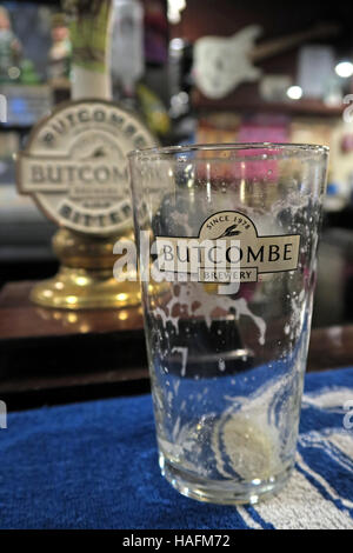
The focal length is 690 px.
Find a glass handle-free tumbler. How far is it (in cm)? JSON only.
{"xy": [228, 306], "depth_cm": 31.5}
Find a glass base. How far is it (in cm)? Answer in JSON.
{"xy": [222, 488], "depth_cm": 30.5}
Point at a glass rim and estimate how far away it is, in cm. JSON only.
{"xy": [231, 147], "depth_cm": 28.9}
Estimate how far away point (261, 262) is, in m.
0.292
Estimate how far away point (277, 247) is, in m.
0.293
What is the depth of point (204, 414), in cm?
33.8
